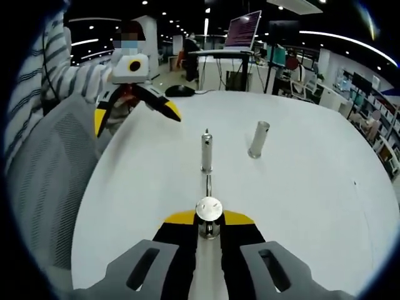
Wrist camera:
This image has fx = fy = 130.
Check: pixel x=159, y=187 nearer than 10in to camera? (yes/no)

Yes

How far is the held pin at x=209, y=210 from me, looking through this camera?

101mm

